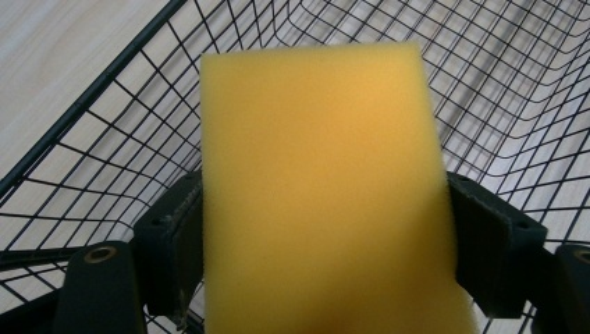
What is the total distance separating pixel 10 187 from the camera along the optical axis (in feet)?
0.281

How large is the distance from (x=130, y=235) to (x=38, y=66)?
0.115m

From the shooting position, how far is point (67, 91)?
0.171m

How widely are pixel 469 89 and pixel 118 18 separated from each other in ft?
0.695

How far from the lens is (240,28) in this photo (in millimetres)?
179

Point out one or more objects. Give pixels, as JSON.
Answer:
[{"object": "yellow sponge", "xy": [323, 188]}]

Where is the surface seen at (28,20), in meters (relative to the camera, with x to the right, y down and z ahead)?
(-0.159, -0.088, 0.179)

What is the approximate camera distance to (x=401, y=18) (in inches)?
7.18

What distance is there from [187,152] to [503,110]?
179mm

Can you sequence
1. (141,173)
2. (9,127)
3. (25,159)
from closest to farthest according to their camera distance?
(25,159), (141,173), (9,127)

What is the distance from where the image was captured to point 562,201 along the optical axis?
0.163m

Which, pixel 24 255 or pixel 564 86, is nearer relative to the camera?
pixel 24 255

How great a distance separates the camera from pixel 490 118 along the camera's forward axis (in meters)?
0.171

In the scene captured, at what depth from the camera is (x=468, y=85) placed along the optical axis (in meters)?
0.173

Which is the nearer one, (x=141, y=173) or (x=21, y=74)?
(x=141, y=173)

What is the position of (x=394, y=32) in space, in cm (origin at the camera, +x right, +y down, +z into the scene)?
(6.0, -8.1, 18.0)

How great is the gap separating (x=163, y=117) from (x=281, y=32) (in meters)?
0.085

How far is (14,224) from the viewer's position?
0.509 ft
